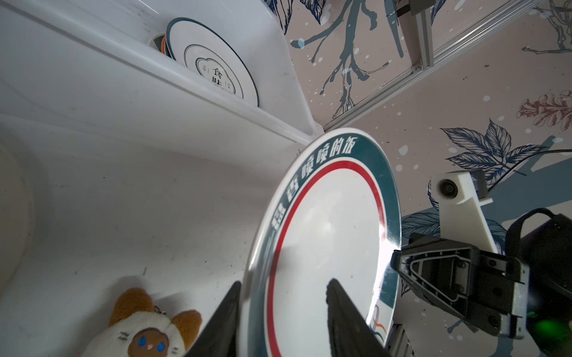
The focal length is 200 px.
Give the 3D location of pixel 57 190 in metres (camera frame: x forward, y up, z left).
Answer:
(0.182, -0.014, 0.206)

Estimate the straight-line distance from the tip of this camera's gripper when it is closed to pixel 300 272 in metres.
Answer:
0.03

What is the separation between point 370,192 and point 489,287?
14.7cm

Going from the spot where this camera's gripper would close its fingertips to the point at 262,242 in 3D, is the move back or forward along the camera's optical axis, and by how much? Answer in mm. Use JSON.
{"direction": "back", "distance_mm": 24}

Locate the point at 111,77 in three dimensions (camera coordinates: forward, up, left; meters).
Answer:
(0.152, 0.068, 0.132)

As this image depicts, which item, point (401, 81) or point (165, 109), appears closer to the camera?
point (165, 109)

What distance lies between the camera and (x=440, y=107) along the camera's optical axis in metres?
0.66

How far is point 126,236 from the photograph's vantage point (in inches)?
8.10

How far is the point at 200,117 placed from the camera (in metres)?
0.21

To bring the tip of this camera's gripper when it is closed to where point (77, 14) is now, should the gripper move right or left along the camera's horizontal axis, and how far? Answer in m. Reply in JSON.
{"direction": "left", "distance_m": 0.114}

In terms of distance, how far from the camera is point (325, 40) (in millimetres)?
550

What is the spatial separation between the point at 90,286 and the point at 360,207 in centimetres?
24.1

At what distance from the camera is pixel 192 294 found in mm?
230

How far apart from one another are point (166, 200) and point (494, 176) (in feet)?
2.61

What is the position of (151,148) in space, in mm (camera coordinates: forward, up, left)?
(261, 31, 174)

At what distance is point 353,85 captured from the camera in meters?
0.73

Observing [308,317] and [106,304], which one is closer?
[308,317]

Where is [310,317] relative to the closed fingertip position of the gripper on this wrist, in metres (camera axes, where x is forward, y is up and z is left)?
(0.036, -0.036, -0.018)

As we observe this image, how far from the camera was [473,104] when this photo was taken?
0.61 metres

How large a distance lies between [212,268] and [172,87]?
204 millimetres

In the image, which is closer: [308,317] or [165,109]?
[308,317]

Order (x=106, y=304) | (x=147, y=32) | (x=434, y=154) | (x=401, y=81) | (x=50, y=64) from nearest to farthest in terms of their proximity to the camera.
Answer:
(x=50, y=64), (x=106, y=304), (x=147, y=32), (x=434, y=154), (x=401, y=81)

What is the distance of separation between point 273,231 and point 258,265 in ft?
0.04

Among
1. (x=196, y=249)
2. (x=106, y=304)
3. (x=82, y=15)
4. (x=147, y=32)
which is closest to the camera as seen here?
(x=82, y=15)

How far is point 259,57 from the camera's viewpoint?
0.44 metres

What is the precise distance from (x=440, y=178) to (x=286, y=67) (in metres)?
0.31

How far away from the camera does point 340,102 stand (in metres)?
0.79
